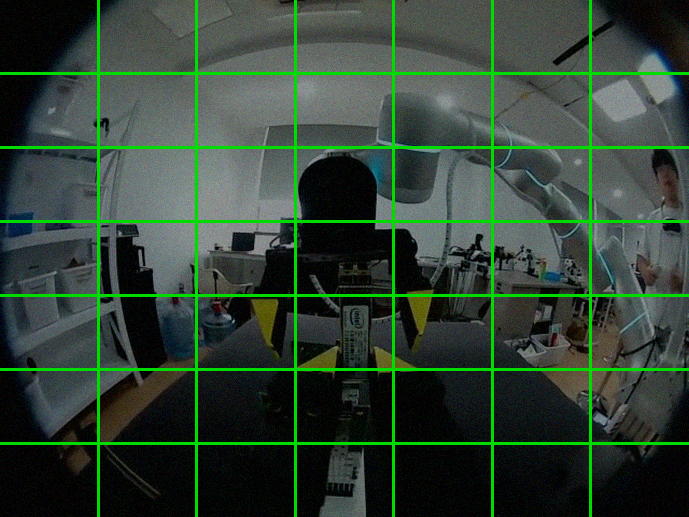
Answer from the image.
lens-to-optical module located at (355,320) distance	9.6 centimetres
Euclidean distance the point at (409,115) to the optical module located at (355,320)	27.6 centimetres
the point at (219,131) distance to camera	210.0 centimetres
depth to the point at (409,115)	24.7 centimetres
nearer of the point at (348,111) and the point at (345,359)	The point at (345,359)
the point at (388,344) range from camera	49.8 centimetres
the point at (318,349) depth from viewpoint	18.4 centimetres
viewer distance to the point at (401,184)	31.3 centimetres
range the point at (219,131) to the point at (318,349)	306.5 centimetres
